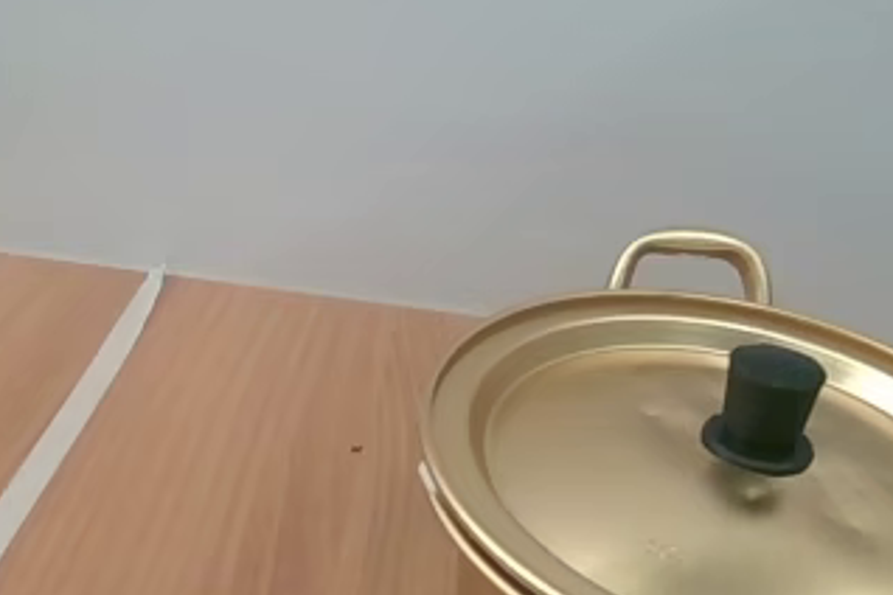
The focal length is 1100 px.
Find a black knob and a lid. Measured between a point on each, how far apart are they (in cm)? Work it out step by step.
Black knob: at (770, 391), depth ≈ 26.1 cm
Lid: at (807, 498), depth ≈ 26.5 cm
Difference across the image ≈ 2.8 cm
Depth difference = 26.5 − 26.1 = 0.4 cm
Straight-line distance = √(difference across the image² + depth difference²) = √(2.8² + 0.4²) = 2.8 cm
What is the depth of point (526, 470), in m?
0.275
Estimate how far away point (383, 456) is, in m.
0.401
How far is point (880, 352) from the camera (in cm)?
33.1
